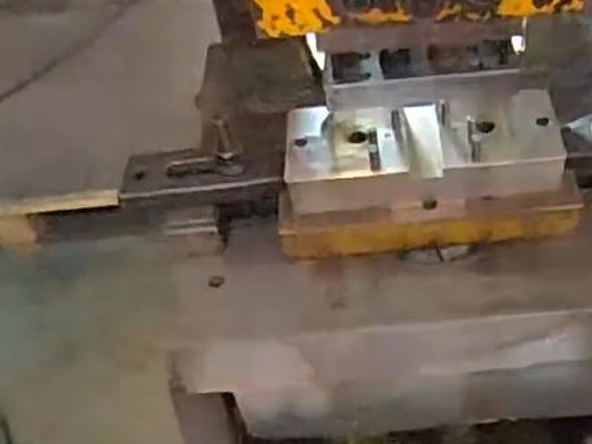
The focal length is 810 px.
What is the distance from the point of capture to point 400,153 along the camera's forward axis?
558mm

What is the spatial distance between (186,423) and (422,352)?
28.9cm

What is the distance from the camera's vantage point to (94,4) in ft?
5.952

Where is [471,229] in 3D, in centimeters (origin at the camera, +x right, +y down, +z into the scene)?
(12.0, 0.5, 54.7)

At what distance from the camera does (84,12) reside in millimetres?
1823

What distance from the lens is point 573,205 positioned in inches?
20.85

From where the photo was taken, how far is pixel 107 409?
136.6 cm

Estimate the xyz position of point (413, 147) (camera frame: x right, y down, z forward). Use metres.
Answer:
(0.082, -0.051, 0.555)

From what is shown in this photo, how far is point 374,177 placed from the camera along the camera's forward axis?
54.9 cm

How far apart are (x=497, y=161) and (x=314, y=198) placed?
0.124 m

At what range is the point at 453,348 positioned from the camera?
0.526 m

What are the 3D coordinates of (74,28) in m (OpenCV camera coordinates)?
(-0.460, -0.408, 1.833)

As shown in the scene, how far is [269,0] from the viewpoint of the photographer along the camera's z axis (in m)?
0.407

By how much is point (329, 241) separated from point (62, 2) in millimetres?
1416

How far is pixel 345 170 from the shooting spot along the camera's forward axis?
0.550m

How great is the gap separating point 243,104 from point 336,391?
0.251m

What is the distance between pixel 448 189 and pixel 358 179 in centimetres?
6.1
